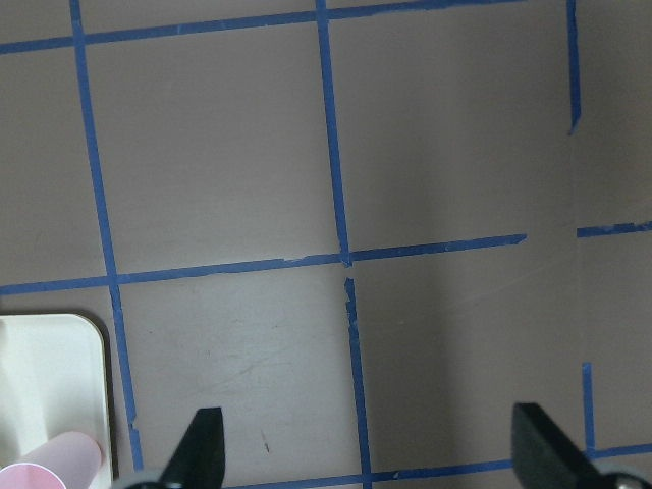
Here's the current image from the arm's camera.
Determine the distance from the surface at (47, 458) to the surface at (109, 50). 392 mm
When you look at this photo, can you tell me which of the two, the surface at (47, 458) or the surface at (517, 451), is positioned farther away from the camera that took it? The surface at (47, 458)
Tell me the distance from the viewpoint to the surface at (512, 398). 500 mm
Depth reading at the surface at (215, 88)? 469 mm
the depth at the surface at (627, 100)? 473 mm
